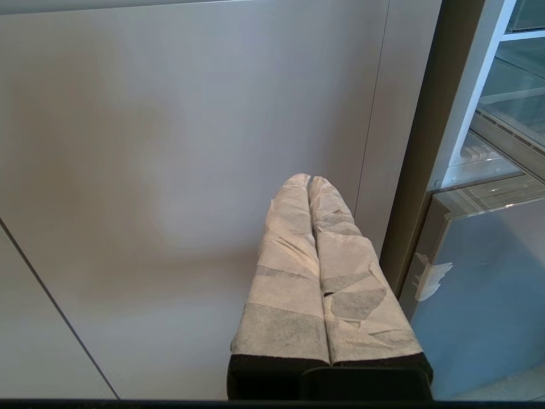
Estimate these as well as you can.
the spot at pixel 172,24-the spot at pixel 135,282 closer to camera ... The spot at pixel 172,24.
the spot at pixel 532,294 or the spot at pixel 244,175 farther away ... The spot at pixel 532,294.
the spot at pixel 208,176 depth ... 0.450m.
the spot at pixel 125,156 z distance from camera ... 0.403m.
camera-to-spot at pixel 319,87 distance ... 0.420m.
